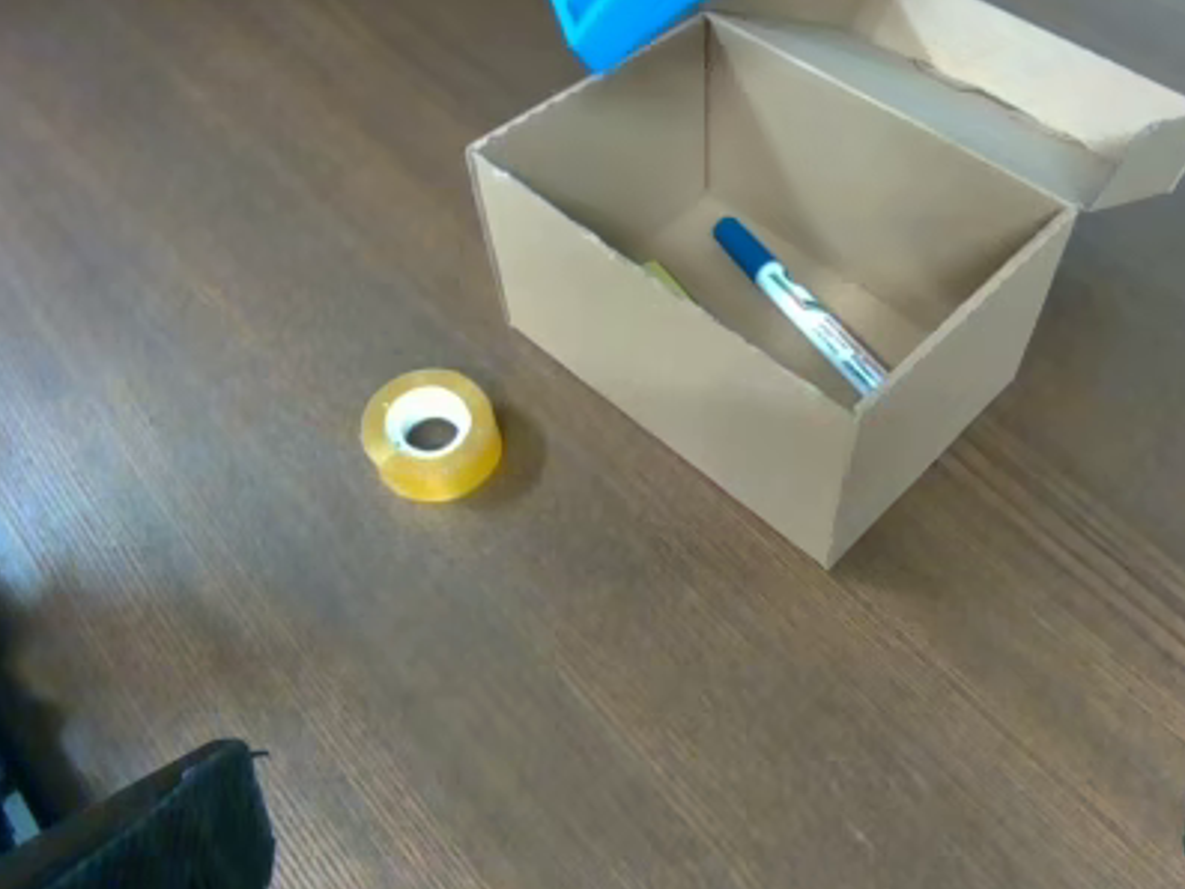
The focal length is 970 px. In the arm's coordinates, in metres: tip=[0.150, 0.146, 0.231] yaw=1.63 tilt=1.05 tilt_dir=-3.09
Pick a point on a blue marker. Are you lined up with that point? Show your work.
Blue marker: at (816, 320)
Spot straight below the gripper: below the picture
Offset right in the picture ≈ 0.036 m
Offset up in the picture ≈ 0.276 m
Picture right, in the arm's axes = (cos(yaw), sin(yaw)) = (cos(1.63), sin(1.63)) = (-0.059, 0.998)
Picture up, in the arm's axes = (-sin(yaw), cos(yaw)) = (-0.998, -0.059)
Move = offset right × picture right + offset up × picture up = 0.036 × (-0.059, 0.998) + 0.276 × (-0.998, -0.059) = (-0.278, 0.020) m
Goal = tip + move = (0.150, 0.146) + (-0.278, 0.020) = (-0.128, 0.166) m
Distance to move = √((-0.278)² + 0.020²) = 0.279 m
Lined up (within 0.02 m)? 0.279 ≥ 0.02, so no
